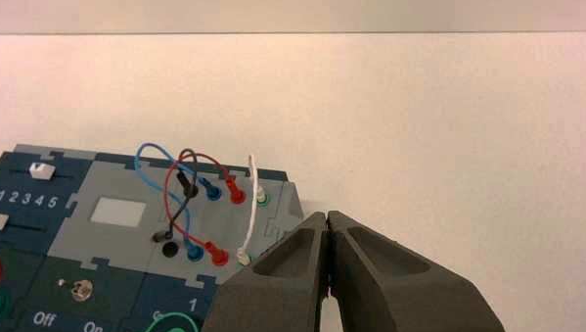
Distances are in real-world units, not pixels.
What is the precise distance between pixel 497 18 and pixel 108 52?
0.52 metres

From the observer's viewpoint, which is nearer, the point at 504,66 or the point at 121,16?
the point at 504,66

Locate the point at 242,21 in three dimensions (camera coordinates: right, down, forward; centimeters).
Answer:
(-6.6, -19.2, 54.6)

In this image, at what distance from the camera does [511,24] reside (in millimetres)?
485

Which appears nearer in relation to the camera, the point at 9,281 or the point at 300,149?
the point at 9,281

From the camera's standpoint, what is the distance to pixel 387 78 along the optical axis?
1.598 ft

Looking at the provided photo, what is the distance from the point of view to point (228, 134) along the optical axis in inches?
18.95

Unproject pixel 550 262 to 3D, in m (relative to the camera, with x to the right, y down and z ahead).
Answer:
(0.223, 0.084, 0.354)

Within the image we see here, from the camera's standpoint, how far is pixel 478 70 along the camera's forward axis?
0.47 m

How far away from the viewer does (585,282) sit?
0.34 m

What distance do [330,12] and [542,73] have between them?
0.842 feet

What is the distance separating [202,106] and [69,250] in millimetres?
223

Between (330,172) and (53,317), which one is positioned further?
(330,172)

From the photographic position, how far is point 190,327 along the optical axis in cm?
31.2

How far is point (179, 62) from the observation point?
55.6 cm

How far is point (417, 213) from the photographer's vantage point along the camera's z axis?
0.40 m

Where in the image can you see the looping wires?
[185, 184]

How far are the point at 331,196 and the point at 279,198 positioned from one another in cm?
8.3
